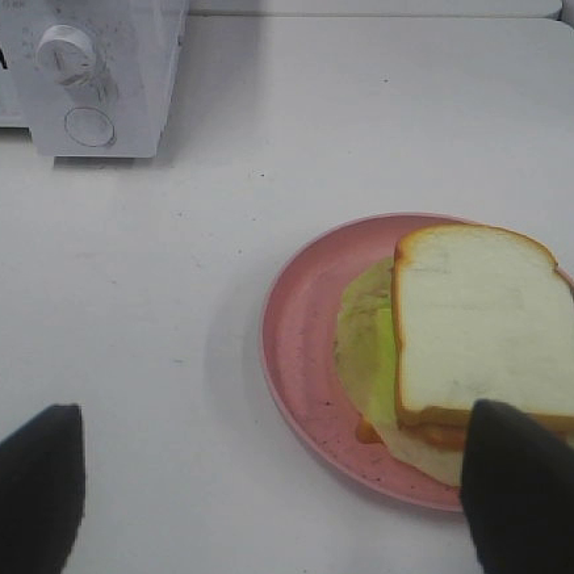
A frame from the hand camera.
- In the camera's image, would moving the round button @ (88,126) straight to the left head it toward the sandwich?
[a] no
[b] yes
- a
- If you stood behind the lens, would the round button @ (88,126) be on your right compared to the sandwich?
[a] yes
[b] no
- b
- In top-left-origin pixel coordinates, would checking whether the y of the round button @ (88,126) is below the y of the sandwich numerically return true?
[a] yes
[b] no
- a
